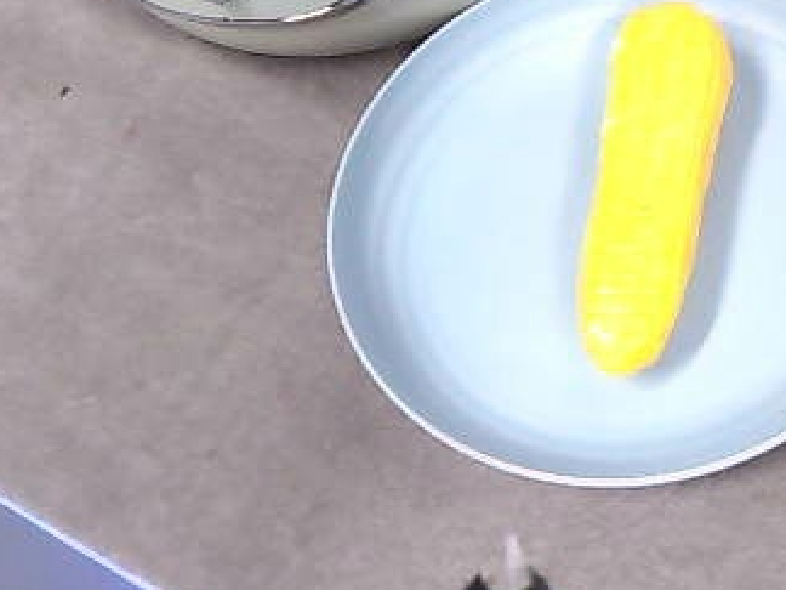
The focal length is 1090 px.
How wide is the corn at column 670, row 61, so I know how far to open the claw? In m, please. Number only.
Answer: 0.034
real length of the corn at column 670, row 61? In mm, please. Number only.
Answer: 126
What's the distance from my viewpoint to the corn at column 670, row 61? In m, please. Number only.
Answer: 0.354
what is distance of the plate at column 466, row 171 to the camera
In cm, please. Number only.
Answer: 39.9
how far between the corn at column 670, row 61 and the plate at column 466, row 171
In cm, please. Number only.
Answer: 8.5
